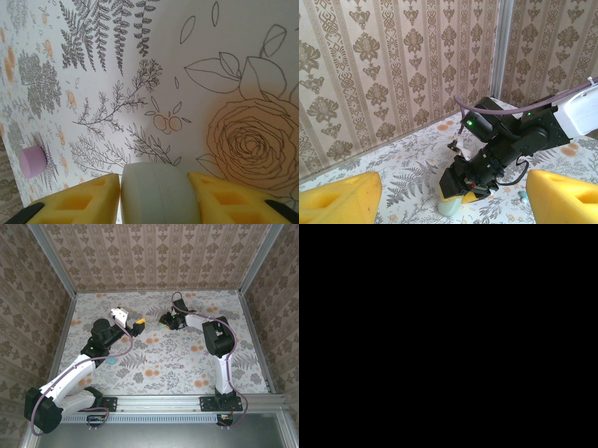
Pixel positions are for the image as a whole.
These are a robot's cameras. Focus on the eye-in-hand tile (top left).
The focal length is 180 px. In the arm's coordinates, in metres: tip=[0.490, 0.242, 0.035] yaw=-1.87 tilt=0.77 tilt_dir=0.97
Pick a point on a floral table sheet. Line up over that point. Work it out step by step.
Floral table sheet: pixel (196, 70)
Going straight down, the gripper lands at: (153, 181)
Gap right in the image ≈ 0.013 m
Gap up in the image ≈ 0.055 m
Image right, in the arm's axes = (cos(yaw), sin(yaw)) = (cos(-1.87), sin(-1.87)) = (-0.295, -0.956)
Image up, in the arm's axes = (-sin(yaw), cos(yaw)) = (0.956, -0.295)
Move = gap right × image right + gap up × image up = 0.013 × (-0.295, -0.956) + 0.055 × (0.956, -0.295) = (0.049, -0.029) m
Target = tip + move = (0.490, 0.242) + (0.049, -0.029) = (0.539, 0.213) m
Length of the move = √(0.049² + (-0.029)²) = 0.057 m
Already lined up (within 0.02 m)? 0.057 ≥ 0.02, so no
